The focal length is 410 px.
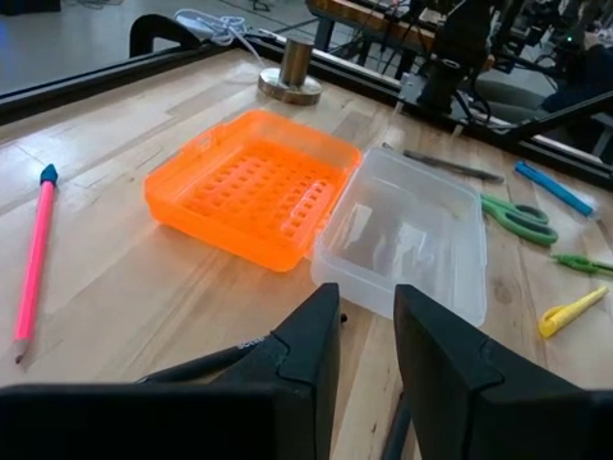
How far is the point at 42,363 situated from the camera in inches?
8.75

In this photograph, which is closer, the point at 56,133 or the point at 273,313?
the point at 273,313

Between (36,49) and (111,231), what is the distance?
2.863 m

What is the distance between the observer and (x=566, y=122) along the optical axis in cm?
64.1

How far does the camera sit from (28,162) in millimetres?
350

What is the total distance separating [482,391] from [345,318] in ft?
0.785

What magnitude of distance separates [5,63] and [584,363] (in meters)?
2.883

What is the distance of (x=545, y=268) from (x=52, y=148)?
1.601 feet

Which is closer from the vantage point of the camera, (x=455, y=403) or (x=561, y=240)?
(x=455, y=403)

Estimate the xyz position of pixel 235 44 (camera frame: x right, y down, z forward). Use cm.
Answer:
(-12.2, -32.4, 73.2)

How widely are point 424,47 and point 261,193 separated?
1.484 meters

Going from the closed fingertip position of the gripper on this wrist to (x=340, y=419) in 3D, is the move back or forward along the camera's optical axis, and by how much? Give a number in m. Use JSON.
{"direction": "forward", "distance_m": 0.126}

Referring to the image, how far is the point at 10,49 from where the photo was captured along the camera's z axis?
8.059 feet

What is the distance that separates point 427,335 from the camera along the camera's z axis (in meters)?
0.078

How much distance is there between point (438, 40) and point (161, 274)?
0.569m

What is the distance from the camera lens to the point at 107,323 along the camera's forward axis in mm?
249

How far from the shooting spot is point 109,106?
459 mm

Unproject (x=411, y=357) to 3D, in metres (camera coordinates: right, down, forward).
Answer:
(0.024, 0.028, 0.090)

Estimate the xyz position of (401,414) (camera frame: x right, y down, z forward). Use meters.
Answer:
(0.057, 0.110, 0.242)

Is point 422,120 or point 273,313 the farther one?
point 422,120

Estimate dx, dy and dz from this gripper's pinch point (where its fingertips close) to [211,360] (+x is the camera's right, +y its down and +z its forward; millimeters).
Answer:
(-72, 55, 133)

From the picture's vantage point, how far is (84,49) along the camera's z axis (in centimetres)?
271.9

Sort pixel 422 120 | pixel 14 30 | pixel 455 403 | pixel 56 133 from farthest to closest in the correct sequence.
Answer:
pixel 14 30 > pixel 422 120 > pixel 56 133 > pixel 455 403

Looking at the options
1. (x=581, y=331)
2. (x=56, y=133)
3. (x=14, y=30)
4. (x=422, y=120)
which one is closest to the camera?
(x=581, y=331)

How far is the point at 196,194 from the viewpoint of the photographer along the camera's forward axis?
1.195 feet

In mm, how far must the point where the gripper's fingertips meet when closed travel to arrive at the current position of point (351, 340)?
184

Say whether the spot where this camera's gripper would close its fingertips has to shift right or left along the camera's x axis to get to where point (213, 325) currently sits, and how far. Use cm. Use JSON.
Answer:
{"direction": "left", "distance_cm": 7.6}
